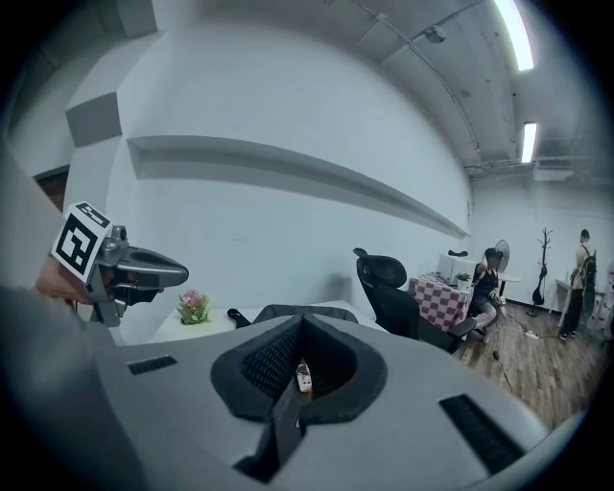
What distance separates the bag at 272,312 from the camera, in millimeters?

approx. 464 millimeters

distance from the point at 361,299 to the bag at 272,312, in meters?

approx. 0.853 meters

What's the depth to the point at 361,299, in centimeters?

approx. 107.3 centimeters

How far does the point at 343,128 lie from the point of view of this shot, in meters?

approx. 0.713 meters

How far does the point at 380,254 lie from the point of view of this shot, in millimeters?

approx. 1116 millimeters

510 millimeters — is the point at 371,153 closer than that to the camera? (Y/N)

N

